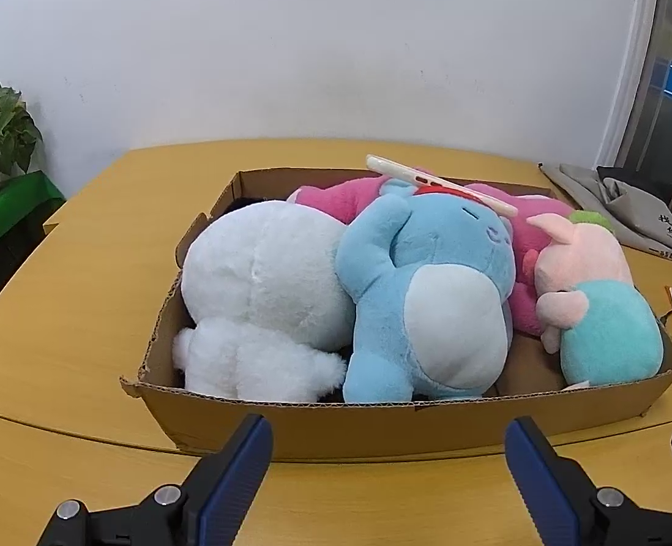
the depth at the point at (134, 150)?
approximately 84.4 cm
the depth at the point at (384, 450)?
approximately 23.7 cm
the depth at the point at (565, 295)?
approximately 26.8 cm
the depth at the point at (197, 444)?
approximately 23.7 cm
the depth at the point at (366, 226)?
approximately 27.7 cm
